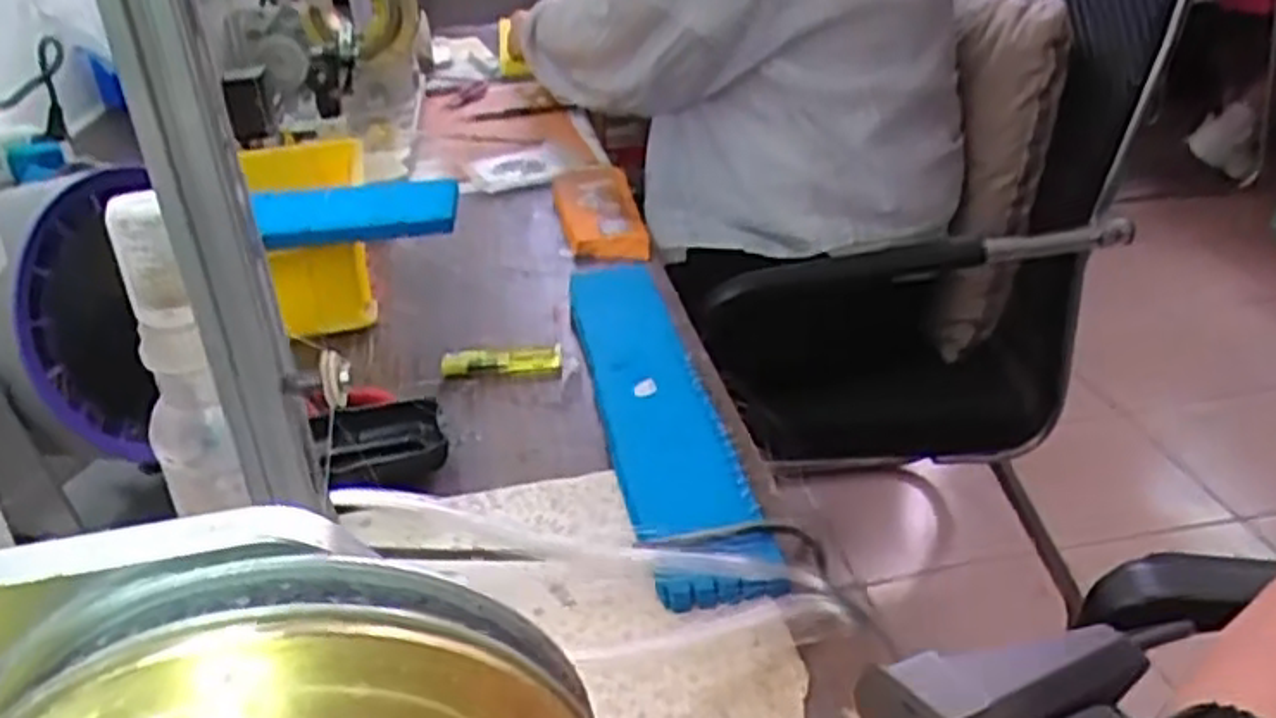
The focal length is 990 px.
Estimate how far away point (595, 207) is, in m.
0.831
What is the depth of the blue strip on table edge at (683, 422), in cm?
58.3
